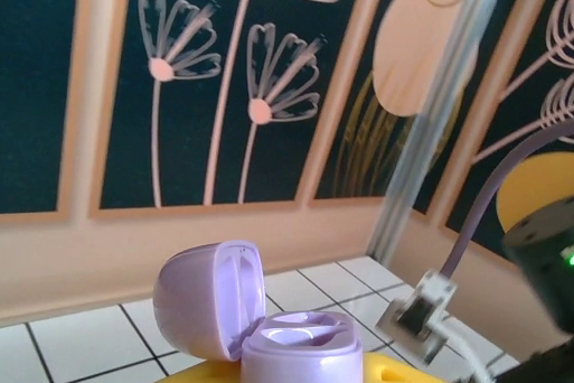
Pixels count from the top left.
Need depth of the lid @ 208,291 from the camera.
Approximately 7.4 cm
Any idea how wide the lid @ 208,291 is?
Approximately 2.3 cm
